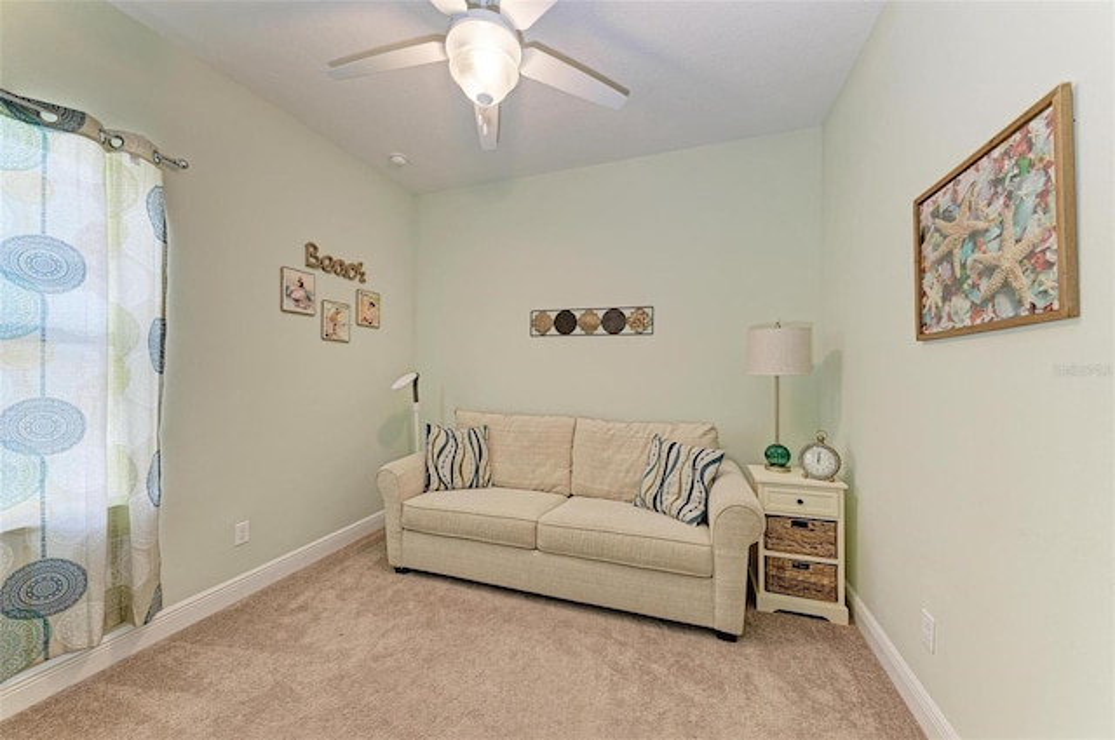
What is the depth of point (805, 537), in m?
2.12
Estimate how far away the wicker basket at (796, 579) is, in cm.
211.3
